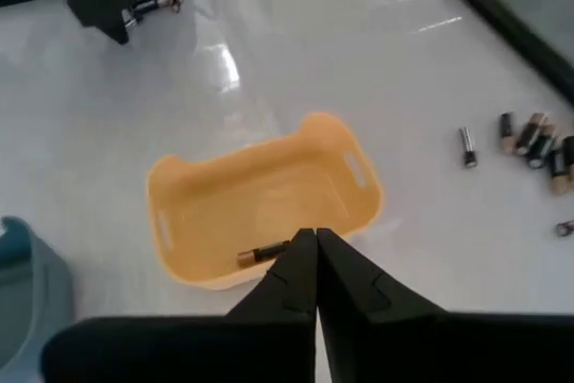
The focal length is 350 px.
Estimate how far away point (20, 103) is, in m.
0.362
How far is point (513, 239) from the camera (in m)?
0.279
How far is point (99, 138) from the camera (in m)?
0.337
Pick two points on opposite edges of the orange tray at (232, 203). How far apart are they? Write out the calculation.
Actual span ≈ 15.7 cm
Edges: (153, 234), (373, 170)
Span in pixels = √((373 - 153)² + (234 - 170)²) = 229 px
